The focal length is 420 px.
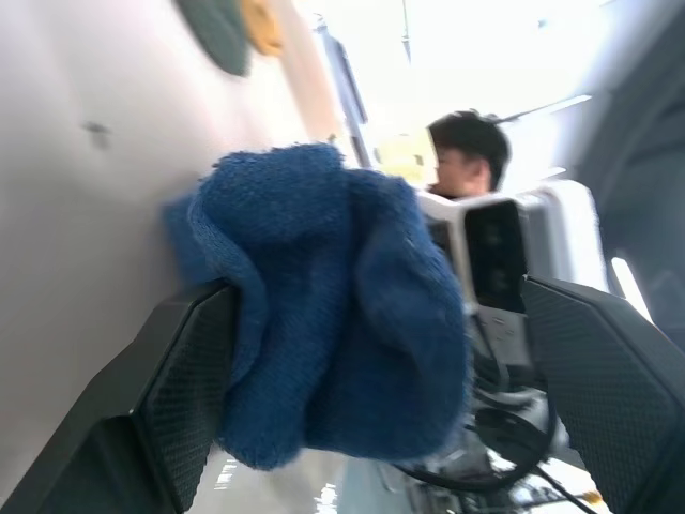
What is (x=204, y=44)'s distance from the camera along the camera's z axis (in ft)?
0.681

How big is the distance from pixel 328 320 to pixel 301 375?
0.015 metres

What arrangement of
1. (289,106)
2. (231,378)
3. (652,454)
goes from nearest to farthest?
(652,454)
(231,378)
(289,106)

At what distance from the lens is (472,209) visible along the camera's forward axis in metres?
0.168

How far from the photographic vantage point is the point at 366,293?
3.98 inches

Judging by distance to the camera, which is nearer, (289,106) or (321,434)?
(321,434)

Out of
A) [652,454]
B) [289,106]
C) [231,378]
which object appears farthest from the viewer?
[289,106]

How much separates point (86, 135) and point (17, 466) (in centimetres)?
7.9

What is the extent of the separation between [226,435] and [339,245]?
0.170ft

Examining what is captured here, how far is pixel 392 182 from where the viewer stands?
10.5 cm

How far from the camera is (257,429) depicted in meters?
0.095

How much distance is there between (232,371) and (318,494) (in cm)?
11.1

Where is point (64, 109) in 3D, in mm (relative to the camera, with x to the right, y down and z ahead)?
(-70, -38, 105)

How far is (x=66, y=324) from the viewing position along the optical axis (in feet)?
0.278

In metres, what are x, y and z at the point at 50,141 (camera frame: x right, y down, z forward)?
(-0.069, -0.028, 0.098)

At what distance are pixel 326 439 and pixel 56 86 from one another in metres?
0.113

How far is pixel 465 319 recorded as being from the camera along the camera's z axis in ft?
0.299

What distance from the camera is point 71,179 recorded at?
99 mm

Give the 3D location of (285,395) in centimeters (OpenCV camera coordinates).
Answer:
(-1.4, 3.1, 9.8)

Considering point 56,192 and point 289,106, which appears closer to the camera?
point 56,192

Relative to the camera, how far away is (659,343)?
2.51 inches

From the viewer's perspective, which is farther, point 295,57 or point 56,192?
point 295,57

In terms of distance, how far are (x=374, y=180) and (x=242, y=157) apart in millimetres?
33
